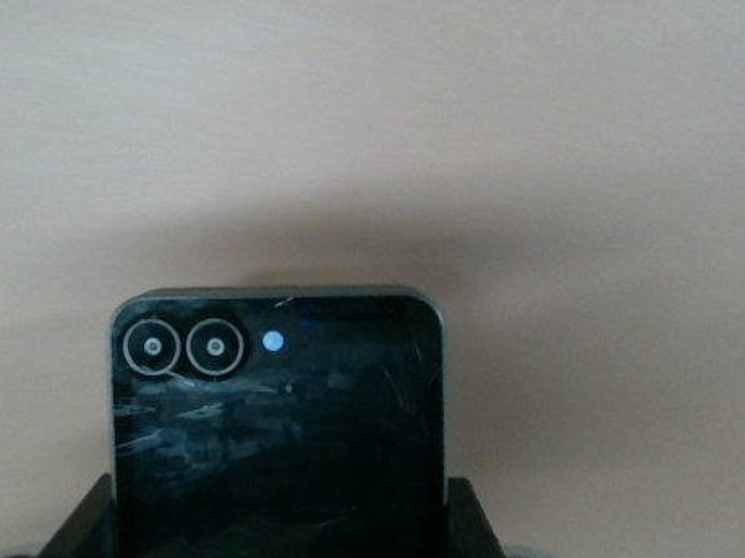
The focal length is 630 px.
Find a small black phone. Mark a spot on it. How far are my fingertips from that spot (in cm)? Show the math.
Where the fingertips would meet: pixel (284, 499), depth ≈ 16.4 cm
Small black phone: pixel (277, 413), depth ≈ 13.1 cm
Forward = object depth - fingertip depth = 13.1 - 16.4 = -3.3 cm
Right of the fingertips ≈ 0.1 cm
Down from the fingertips ≈ -3.1 cm
Total distance = sqrt(forward^2 + right^2 + down^2) = sqrt((-3.3)^2 + 0.1^2 + (-3.1)^2) = 4.5 cm
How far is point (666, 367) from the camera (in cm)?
22.0
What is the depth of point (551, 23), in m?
0.198
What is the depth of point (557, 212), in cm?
20.8
